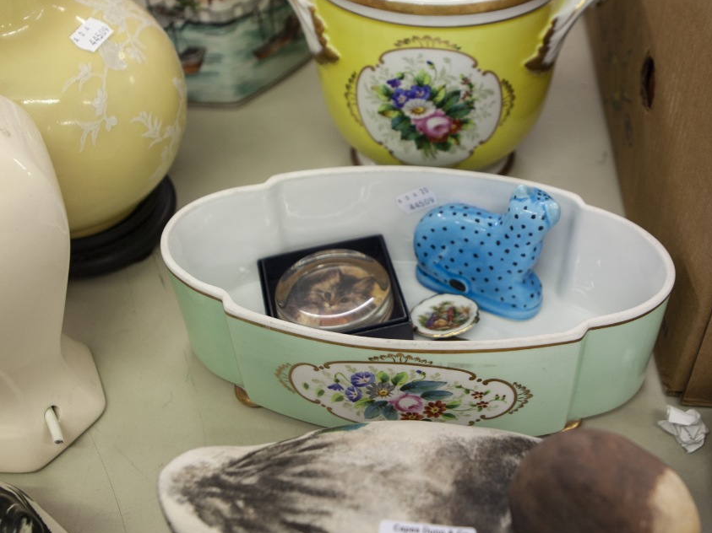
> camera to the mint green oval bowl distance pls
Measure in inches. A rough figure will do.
28 inches.
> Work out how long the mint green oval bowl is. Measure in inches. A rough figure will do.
13 inches.
